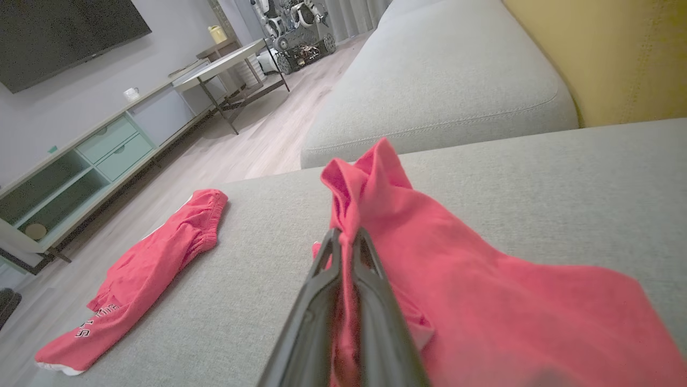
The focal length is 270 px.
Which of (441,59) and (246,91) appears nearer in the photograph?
(441,59)

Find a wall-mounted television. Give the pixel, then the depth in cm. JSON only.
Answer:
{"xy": [64, 38], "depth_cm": 171.0}

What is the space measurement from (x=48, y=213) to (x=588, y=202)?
8.324 feet

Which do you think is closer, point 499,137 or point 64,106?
point 499,137

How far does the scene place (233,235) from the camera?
1.262 feet

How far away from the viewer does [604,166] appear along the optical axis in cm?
24.5

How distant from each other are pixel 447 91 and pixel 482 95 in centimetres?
6.7

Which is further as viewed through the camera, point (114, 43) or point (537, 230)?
point (114, 43)

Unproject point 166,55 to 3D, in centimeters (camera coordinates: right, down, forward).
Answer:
(-170.2, -153.8, 247.4)

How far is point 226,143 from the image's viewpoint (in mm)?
2005

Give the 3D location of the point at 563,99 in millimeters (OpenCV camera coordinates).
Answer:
(369, -196, 433)

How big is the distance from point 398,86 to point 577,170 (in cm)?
43.3

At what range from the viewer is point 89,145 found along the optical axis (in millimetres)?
1667

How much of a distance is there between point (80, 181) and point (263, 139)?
131.7 centimetres

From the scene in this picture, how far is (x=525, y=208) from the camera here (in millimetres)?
238

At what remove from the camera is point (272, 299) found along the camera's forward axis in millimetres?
272

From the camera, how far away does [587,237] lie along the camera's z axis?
198 mm

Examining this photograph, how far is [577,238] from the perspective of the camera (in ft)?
0.659

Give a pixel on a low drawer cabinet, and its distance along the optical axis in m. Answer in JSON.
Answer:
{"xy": [110, 148], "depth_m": 1.777}
